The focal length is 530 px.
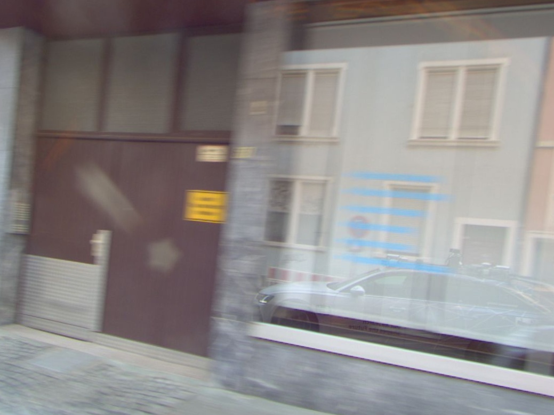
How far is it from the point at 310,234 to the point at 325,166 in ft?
2.07

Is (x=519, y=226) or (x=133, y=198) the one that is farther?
(x=133, y=198)

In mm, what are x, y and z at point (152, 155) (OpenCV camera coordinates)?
(-1330, -531, 5545)

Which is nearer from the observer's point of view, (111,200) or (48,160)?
(111,200)

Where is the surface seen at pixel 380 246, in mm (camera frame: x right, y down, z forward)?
(818, 307, 4309)

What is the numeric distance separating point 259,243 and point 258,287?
1.25 ft

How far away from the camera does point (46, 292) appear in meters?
5.93

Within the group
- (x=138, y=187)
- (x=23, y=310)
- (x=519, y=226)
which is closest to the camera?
(x=519, y=226)

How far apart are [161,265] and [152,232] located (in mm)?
360

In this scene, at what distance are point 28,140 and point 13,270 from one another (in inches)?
58.9

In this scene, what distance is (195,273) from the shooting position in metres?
5.28

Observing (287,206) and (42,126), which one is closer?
(287,206)

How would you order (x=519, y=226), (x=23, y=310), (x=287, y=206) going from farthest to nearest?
(x=23, y=310), (x=287, y=206), (x=519, y=226)

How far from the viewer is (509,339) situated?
14.4 ft

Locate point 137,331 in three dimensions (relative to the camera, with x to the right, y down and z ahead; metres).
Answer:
(-1.48, 1.26, 5.38)

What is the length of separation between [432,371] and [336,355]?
0.74 metres

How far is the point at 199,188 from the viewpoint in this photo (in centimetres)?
533

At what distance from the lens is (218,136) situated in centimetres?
533

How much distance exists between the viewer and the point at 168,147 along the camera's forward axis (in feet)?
18.0

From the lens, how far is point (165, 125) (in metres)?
5.54

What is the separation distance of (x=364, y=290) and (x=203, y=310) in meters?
1.59

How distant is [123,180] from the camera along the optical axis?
5665 millimetres

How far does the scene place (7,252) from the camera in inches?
232
